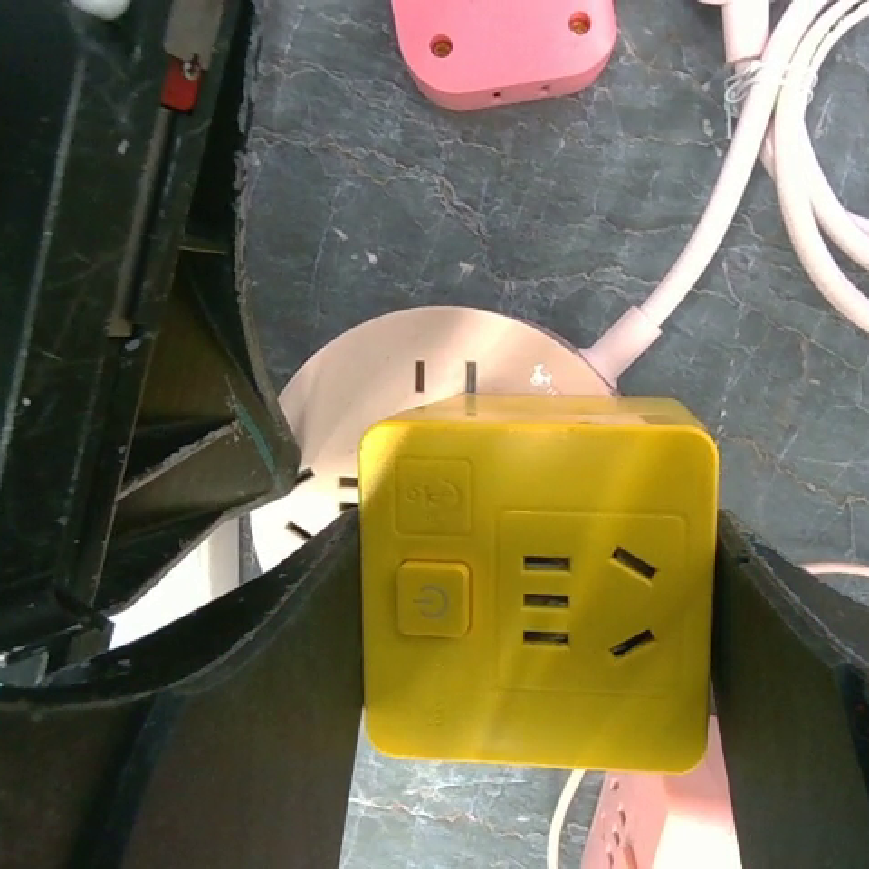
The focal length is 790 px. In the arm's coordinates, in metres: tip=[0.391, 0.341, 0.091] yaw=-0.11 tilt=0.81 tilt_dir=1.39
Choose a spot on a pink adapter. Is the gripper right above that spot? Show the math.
Pink adapter: pixel (491, 53)
Spot straight below the gripper: (539, 525)
Error right in the picture ~ -0.009 m
Error up in the picture ~ 0.111 m
Picture right, in the arm's axes = (cos(yaw), sin(yaw)) = (cos(-0.11), sin(-0.11)) = (0.994, -0.110)
Picture up, in the arm's axes = (-sin(yaw), cos(yaw)) = (0.110, 0.994)
Move = error right * picture right + error up * picture up = -0.009 * (0.994, -0.110) + 0.111 * (0.110, 0.994) = (0.003, 0.111) m
New position = tip + move = (0.391, 0.341) + (0.003, 0.111) = (0.394, 0.452) m
Length of the move = sqrt(0.003**2 + 0.111**2) = 0.111 m
Lined up (within 0.02 m)? 0.111 >= 0.02, so no
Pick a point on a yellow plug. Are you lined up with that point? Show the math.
Yellow plug: pixel (538, 496)
Spot straight below the gripper: (539, 525)
Error right in the picture ~ -0.002 m
Error up in the picture ~ 0.009 m
Picture right, in the arm's axes = (cos(yaw), sin(yaw)) = (cos(-0.11), sin(-0.11)) = (0.994, -0.110)
Picture up, in the arm's axes = (-sin(yaw), cos(yaw)) = (0.110, 0.994)
Move = error right * picture right + error up * picture up = -0.002 * (0.994, -0.110) + 0.009 * (0.110, 0.994) = (-0.001, 0.009) m
New position = tip + move = (0.391, 0.341) + (-0.001, 0.009) = (0.390, 0.350) m
Length of the move = sqrt((-0.001)**2 + 0.009**2) = 0.009 m
Lined up (within 0.02 m)? 0.009 < 0.02, so yes
